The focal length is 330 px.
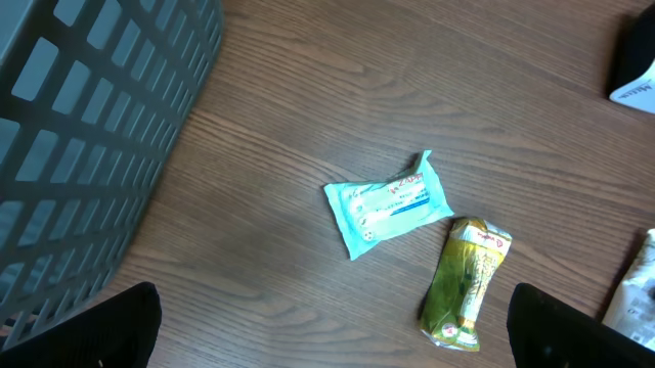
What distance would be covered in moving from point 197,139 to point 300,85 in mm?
130

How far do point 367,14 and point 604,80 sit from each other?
1.018 ft

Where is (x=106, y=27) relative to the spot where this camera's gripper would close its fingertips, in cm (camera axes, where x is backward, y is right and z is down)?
(-7.4, -11.3, -11.5)

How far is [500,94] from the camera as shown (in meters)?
0.40

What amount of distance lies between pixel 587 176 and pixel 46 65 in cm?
51.7

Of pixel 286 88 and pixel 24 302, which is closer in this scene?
pixel 24 302

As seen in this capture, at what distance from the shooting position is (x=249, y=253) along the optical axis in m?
0.36

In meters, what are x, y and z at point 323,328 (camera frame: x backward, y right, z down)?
(-0.368, -0.006, 0.160)

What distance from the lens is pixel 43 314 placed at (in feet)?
0.75

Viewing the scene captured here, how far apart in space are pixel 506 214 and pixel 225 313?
34.2 centimetres

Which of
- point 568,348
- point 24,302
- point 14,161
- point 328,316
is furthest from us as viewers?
point 328,316

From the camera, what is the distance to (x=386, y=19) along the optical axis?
0.39m

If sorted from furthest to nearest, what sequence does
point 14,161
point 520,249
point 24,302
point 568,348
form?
1. point 520,249
2. point 24,302
3. point 14,161
4. point 568,348

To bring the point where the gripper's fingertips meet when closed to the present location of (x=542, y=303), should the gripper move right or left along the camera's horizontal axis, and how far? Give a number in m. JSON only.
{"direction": "right", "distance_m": 0.051}

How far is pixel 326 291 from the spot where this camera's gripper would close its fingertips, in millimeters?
288

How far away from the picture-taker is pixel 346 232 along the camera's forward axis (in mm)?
357

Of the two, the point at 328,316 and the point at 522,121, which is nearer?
the point at 328,316

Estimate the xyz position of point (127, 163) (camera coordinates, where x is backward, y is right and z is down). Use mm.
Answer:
(-259, -159, -17)

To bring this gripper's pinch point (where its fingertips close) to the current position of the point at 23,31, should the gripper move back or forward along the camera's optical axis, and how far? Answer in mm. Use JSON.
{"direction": "forward", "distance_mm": 29}

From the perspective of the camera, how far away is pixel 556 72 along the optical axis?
40.9 cm

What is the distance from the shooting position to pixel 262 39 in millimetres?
377

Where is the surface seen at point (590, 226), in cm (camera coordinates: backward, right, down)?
(-40.4, 32.0, 5.1)

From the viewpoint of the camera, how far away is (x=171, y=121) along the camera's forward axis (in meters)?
0.31

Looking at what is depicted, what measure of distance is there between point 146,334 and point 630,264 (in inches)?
20.97

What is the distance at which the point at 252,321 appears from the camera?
1.186 ft

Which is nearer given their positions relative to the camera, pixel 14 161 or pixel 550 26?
pixel 14 161

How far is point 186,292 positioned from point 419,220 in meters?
0.26
